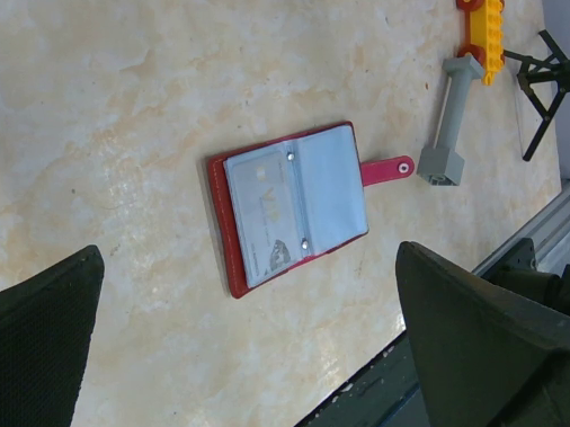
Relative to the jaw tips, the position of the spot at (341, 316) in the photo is lower.
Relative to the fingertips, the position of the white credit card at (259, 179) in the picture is higher.
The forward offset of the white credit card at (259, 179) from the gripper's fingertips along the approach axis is 157 millimeters.
